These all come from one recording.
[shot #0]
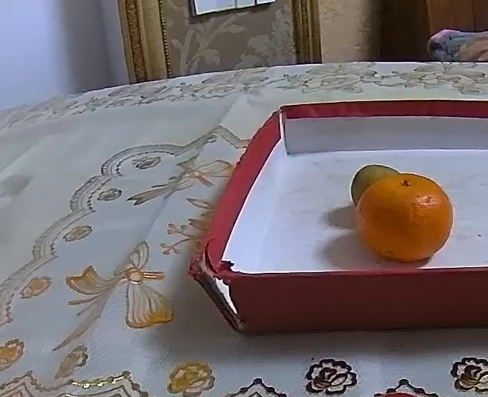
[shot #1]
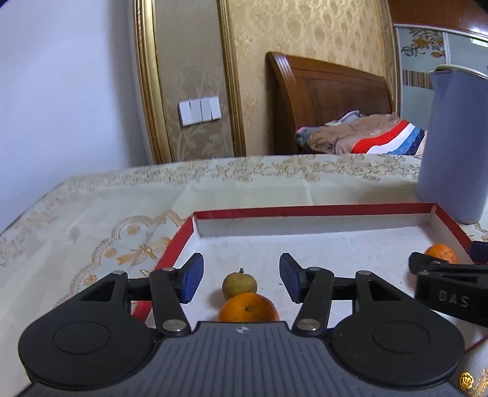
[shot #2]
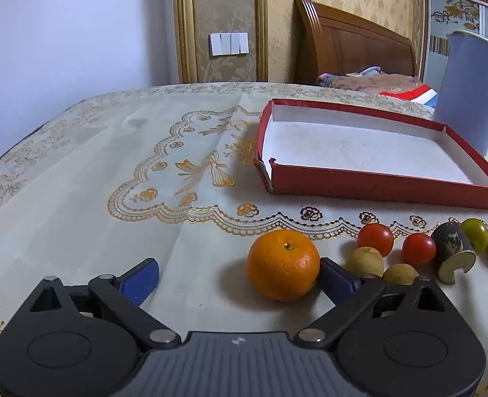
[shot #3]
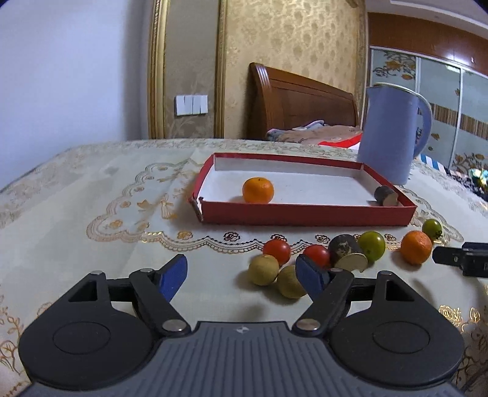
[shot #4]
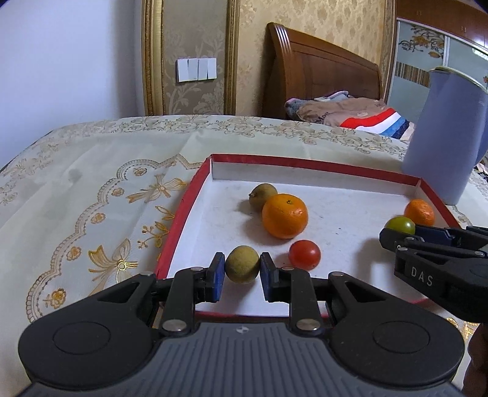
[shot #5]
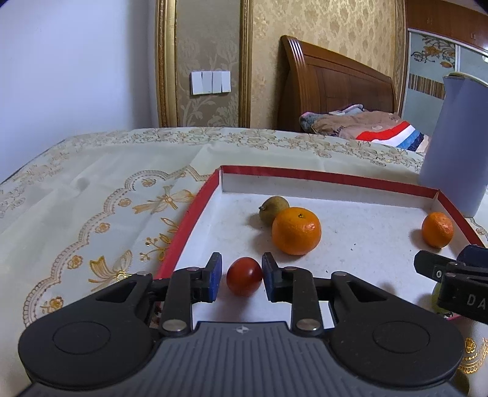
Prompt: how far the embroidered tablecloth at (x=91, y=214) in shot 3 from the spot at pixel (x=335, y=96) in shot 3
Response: Just about 230.8 cm.

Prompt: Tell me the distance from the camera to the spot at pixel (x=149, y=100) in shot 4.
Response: 71.8 cm or so.

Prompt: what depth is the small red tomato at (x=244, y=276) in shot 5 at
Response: The small red tomato at (x=244, y=276) in shot 5 sits about 14.0 cm away.

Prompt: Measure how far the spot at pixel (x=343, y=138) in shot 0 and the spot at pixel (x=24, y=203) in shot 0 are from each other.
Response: It comes to 23.9 cm.

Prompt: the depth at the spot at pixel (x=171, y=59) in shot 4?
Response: About 69.0 cm.

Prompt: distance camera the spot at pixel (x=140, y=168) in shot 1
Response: The camera is 56.5 cm from the spot at pixel (x=140, y=168) in shot 1.

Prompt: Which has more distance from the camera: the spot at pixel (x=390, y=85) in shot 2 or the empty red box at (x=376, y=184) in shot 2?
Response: The spot at pixel (x=390, y=85) in shot 2 is deeper.

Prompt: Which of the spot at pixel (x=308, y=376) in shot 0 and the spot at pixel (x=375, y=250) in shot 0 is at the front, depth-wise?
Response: Looks like the spot at pixel (x=308, y=376) in shot 0.

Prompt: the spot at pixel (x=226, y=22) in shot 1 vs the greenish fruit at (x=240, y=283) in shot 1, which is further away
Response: The spot at pixel (x=226, y=22) in shot 1 is further away.

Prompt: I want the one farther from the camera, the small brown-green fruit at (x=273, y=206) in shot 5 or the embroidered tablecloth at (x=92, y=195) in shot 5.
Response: That would be the embroidered tablecloth.

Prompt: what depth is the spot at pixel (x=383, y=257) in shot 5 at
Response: It's roughly 19.2 cm from the lens.

